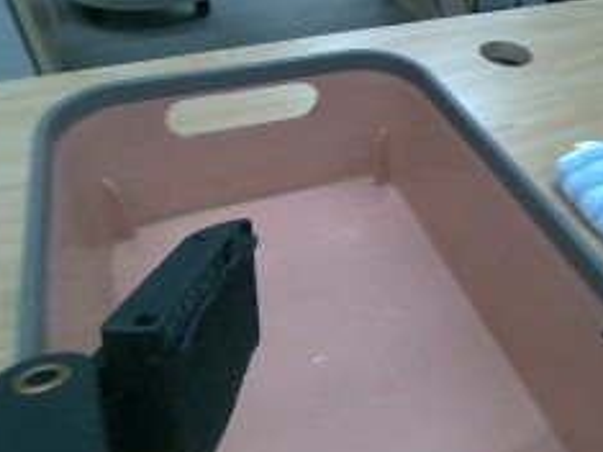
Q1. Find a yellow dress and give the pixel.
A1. I don't see any yellow dress in this image.

Q2. Compare the depth of the spot at pixel (x=150, y=16) and the spot at pixel (x=470, y=335). Which is farther?
A2. the spot at pixel (x=150, y=16)

